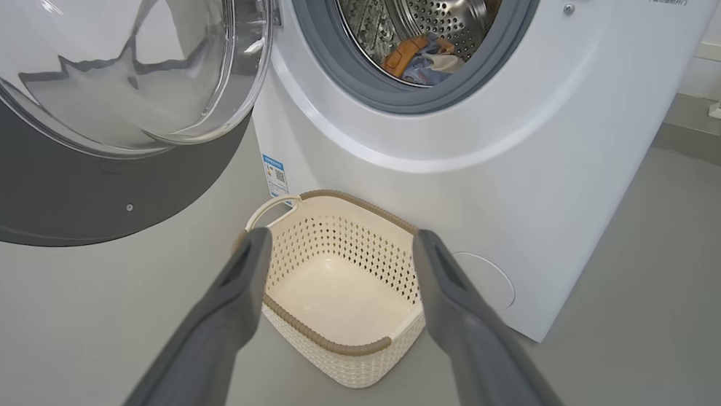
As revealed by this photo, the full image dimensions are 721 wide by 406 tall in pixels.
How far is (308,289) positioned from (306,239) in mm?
81

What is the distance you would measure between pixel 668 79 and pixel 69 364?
762mm

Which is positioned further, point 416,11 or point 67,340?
point 416,11

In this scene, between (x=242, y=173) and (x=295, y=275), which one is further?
(x=242, y=173)

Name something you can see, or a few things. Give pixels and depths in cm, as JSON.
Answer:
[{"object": "clothes", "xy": [422, 60], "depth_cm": 57.9}, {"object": "washing machine", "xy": [448, 174], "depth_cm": 44.0}, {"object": "basket", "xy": [339, 254], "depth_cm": 63.3}]

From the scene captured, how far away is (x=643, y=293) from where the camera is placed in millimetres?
583

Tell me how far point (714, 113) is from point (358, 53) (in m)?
0.92

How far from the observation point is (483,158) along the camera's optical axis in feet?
1.32

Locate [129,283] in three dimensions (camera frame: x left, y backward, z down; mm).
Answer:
(408, -608, 145)

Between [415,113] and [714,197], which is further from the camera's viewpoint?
[714,197]

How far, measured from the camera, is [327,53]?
48.4 cm

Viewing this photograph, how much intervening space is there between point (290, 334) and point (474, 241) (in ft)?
0.84

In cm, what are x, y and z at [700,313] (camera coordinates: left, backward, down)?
(-49.7, -55.3, 16.2)

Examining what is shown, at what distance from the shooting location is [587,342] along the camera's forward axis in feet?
1.70

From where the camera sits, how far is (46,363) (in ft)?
1.62

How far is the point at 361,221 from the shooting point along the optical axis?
0.57m

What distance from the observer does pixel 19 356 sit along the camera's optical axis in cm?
49.8

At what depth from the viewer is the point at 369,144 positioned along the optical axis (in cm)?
51.7
